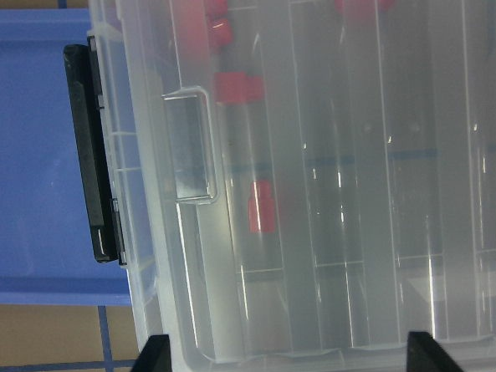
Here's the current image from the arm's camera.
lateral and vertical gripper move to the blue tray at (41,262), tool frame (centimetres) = 28.3 left, 5.4 down
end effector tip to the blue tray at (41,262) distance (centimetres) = 42.7
